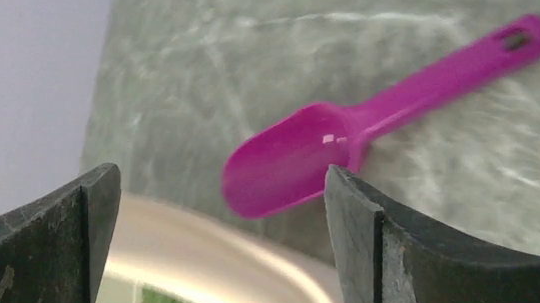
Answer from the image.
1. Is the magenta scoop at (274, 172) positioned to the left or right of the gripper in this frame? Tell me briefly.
Right.
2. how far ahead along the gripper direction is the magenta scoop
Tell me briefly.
Looks like 9.5 cm.
